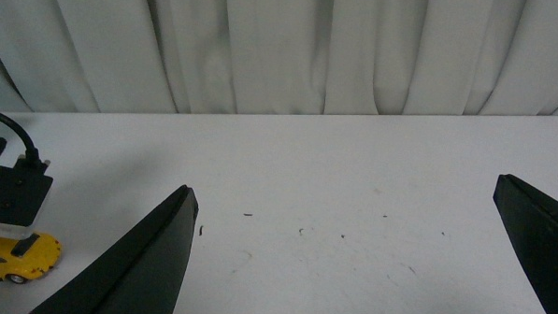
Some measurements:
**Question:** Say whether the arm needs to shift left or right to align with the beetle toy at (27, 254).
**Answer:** left

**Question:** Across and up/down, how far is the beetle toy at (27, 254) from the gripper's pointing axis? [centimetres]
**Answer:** 26.2 centimetres to the left, 22.3 centimetres down

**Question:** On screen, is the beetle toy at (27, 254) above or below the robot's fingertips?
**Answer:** below

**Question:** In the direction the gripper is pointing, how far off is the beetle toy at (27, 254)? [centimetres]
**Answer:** about 15.0 centimetres

